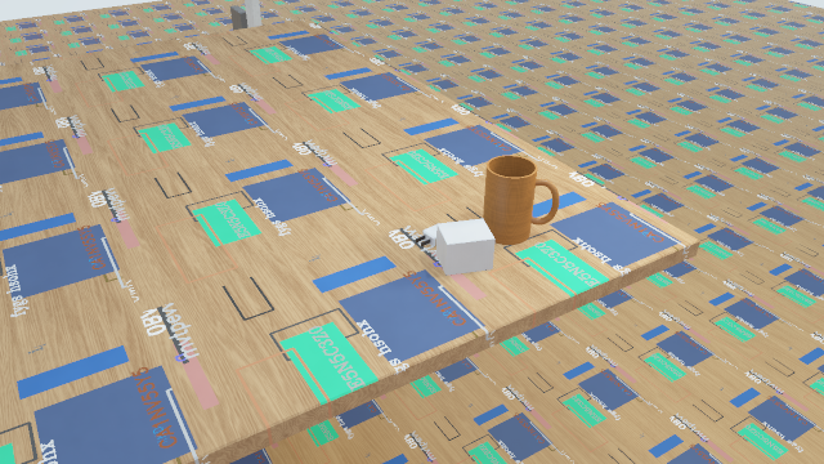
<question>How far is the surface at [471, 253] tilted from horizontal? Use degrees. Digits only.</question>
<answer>90</answer>
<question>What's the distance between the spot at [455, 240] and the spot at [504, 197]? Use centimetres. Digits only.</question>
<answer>10.4</answer>
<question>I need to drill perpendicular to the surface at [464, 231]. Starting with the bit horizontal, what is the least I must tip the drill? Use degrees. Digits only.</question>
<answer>90</answer>
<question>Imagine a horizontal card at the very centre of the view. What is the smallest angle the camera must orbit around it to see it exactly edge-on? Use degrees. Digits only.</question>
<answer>33</answer>
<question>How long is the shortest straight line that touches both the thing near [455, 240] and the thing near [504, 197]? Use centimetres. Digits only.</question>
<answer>2.6</answer>
